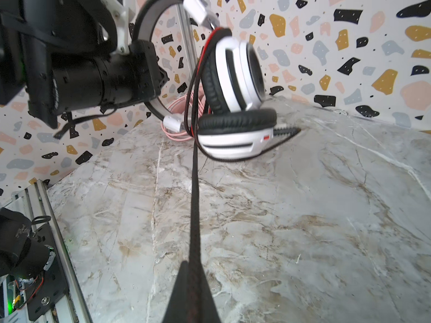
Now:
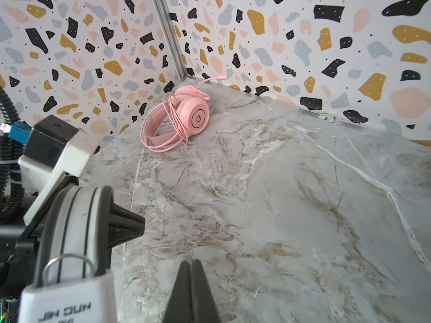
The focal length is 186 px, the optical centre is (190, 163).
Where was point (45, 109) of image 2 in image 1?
hidden
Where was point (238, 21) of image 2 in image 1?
[259, 25]
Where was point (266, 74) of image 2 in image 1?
[282, 74]
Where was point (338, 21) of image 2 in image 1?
[356, 23]
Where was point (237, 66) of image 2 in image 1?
hidden
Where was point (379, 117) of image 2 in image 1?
[390, 110]
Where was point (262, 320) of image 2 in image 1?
[308, 283]
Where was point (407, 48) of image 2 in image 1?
[418, 46]
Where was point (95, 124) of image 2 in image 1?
[112, 115]
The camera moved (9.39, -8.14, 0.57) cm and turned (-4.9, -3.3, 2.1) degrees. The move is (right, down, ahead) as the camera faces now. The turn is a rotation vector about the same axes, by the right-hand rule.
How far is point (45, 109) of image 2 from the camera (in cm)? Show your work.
Match in image 1: hidden, so can't triangulate
Depth ≈ 58.4 cm
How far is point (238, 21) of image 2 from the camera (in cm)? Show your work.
Match in image 1: (259, 25)
Lens distortion: small, but non-square pixels can throw off triangulation
Depth ≈ 50.3 cm
